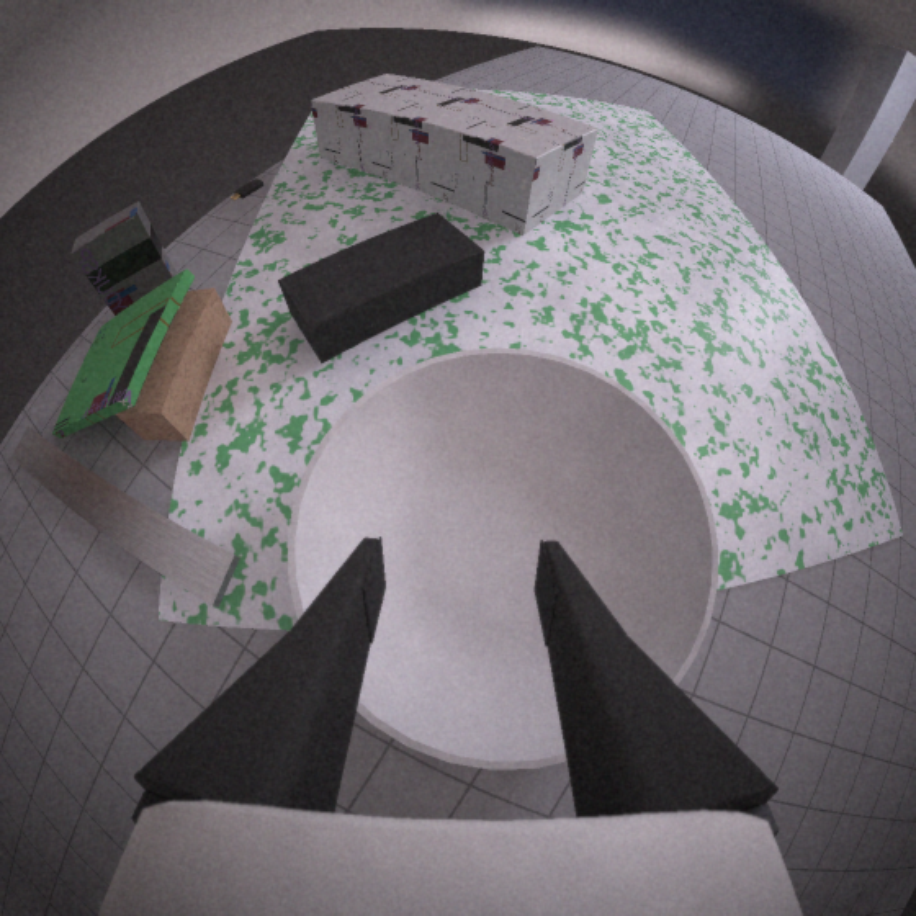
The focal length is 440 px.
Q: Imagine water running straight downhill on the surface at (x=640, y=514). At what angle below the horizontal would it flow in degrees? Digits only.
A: 33
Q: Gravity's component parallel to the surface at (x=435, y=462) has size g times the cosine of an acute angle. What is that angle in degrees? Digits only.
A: 66
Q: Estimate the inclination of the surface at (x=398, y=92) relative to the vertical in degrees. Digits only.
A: 90
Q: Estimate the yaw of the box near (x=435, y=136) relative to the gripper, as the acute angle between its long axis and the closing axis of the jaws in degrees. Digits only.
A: 37
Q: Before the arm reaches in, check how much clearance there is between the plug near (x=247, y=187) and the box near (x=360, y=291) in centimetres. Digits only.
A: 17
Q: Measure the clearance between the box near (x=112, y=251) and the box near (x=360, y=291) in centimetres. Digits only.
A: 10
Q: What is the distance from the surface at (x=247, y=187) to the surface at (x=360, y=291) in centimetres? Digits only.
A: 22
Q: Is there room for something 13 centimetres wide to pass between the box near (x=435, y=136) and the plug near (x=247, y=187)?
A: No.
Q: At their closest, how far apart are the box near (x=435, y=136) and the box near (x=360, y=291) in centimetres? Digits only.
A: 5
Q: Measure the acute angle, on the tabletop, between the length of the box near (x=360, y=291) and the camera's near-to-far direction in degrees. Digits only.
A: 52
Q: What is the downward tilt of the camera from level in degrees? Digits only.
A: 65
